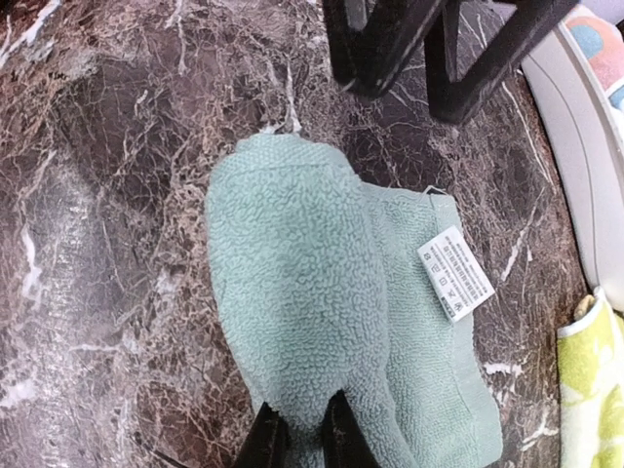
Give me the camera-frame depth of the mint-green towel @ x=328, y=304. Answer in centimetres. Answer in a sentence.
It's roughly 8.1 cm from the lens.

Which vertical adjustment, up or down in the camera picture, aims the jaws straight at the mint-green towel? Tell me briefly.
Up from the camera's view.

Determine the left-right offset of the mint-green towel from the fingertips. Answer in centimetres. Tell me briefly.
Probably 0.6 cm right.

